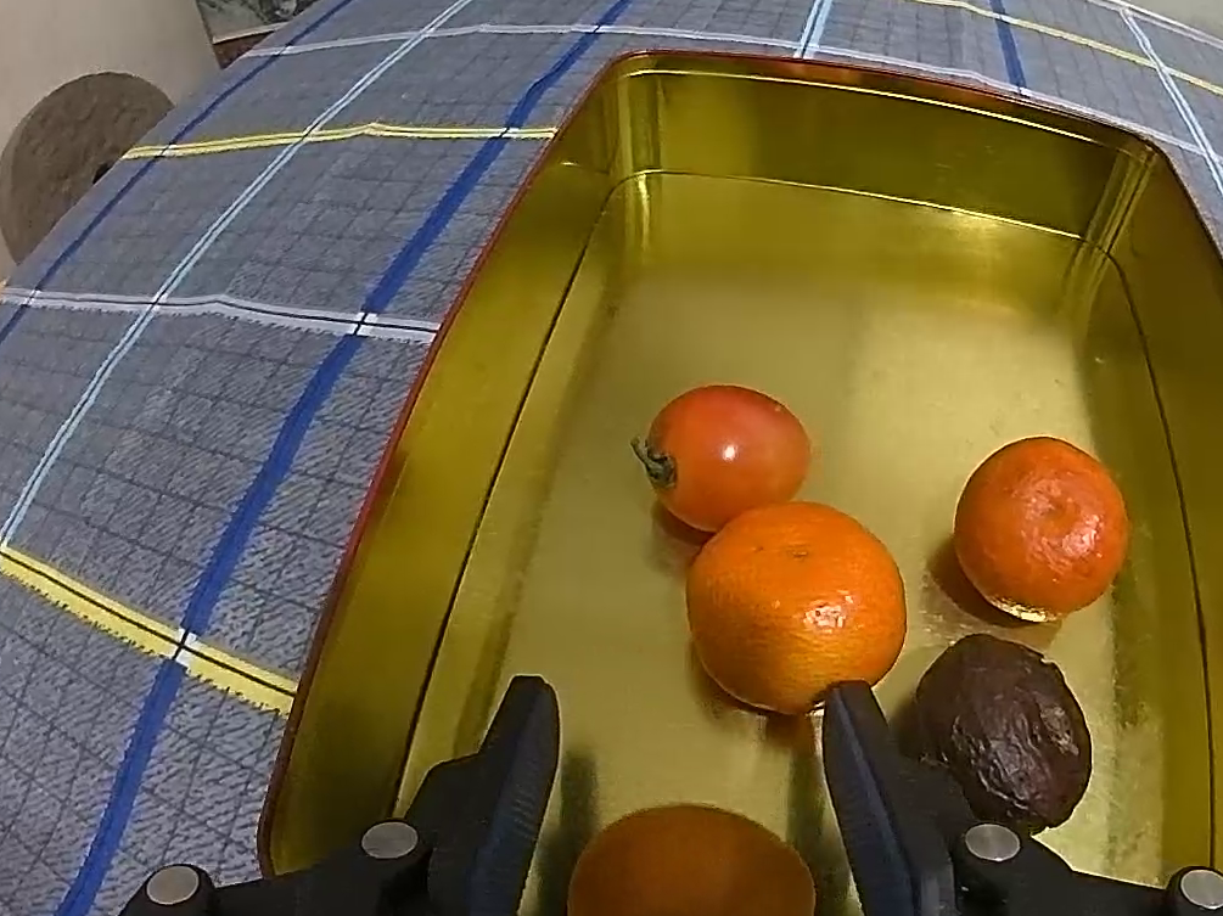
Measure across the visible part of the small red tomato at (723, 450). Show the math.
Actual size ≈ 3.3 cm
Endpoints: (650, 481), (798, 420)
Size in pixels = √((798 - 650)² + (481 - 420)²) = 160 px
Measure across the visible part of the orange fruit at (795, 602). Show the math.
Actual size ≈ 3.8 cm
Endpoints: (695, 645), (894, 561)
Size in pixels = √((894 - 695)² + (645 - 561)²) = 216 px
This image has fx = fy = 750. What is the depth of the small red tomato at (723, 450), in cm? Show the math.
Depth = focal length · actual size / size in pixels = 750 · 3.3 / 160 = 15.5 cm
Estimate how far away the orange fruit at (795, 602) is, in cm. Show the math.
Depth = focal length · actual size / size in pixels = 750 · 3.8 / 216 = 13.2 cm
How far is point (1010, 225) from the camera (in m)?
0.225
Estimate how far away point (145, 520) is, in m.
0.173
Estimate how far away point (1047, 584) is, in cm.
13.6
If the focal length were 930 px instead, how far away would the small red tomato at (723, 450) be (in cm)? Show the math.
Depth = focal length · actual size / size in pixels = 930 · 3.3 / 160 = 19.2 cm
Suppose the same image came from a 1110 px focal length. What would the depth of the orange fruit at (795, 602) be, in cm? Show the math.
Depth = focal length · actual size / size in pixels = 1110 · 3.8 / 216 = 19.5 cm
